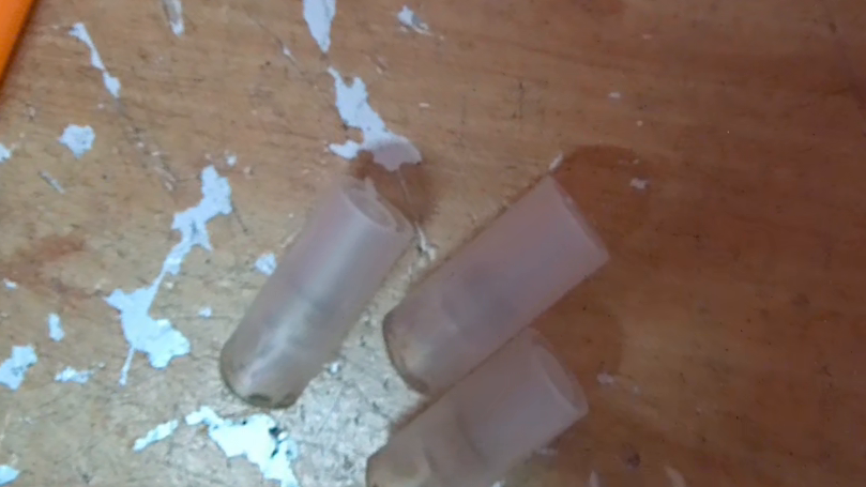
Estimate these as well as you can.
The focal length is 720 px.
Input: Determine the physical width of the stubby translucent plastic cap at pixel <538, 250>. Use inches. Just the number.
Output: 0.6
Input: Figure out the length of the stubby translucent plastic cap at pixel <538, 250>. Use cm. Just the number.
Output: 3.8
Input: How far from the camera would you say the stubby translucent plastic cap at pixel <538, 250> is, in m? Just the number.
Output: 0.111
